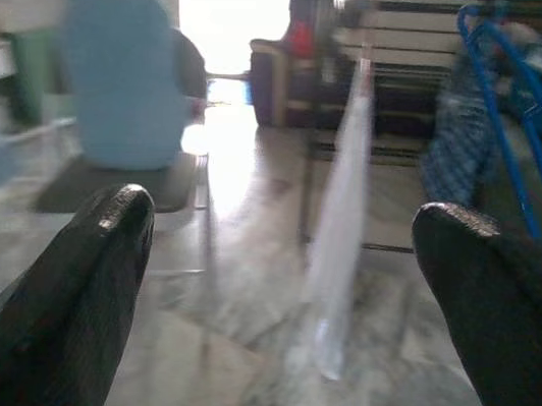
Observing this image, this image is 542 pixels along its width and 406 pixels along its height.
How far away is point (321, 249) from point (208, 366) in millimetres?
424

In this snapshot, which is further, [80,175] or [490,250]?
[80,175]

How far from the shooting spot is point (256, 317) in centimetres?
116.9

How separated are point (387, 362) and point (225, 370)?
1.366 ft

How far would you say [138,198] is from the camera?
93 mm

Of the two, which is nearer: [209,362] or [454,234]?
[454,234]

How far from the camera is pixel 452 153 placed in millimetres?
831

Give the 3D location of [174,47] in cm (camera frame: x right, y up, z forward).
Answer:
(-24.3, 39.2, 101.5)

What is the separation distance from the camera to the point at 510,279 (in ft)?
0.229

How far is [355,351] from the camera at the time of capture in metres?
1.106

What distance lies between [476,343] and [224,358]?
1044mm

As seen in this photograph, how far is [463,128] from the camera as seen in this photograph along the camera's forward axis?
0.828 metres

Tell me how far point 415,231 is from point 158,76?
1.011 meters

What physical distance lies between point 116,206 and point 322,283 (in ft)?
2.763

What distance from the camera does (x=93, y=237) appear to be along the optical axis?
0.234 ft

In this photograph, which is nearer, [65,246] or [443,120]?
[65,246]

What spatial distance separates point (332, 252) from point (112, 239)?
813 millimetres

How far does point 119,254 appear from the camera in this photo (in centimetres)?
7.5

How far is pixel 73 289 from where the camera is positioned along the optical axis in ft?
0.202

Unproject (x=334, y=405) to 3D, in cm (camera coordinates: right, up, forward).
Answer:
(14.6, -46.9, 97.3)

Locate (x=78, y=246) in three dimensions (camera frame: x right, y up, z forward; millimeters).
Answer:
(-33, -7, 69)
